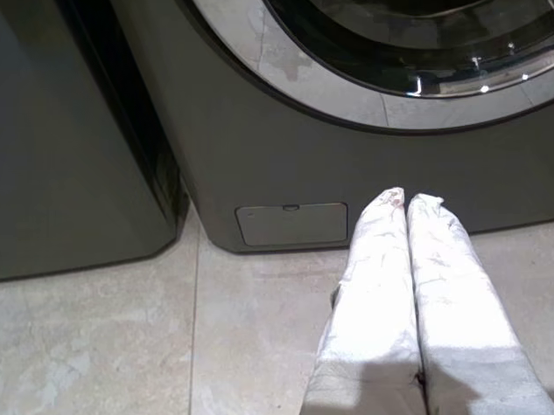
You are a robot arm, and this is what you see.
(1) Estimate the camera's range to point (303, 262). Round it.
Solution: ~95 cm
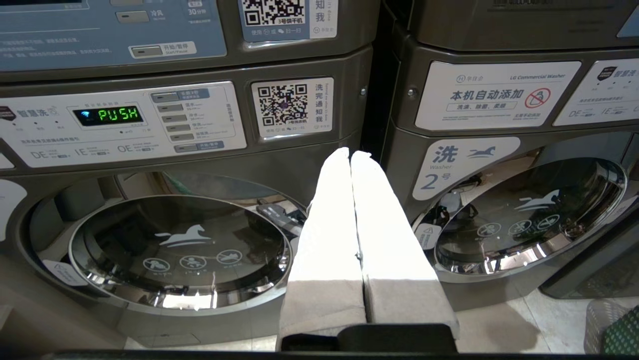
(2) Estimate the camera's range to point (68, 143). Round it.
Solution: ~40 cm
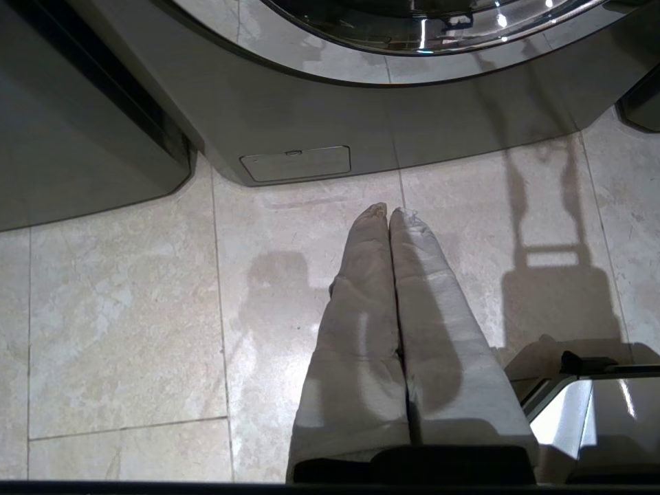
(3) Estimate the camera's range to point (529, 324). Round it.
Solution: ~73 cm
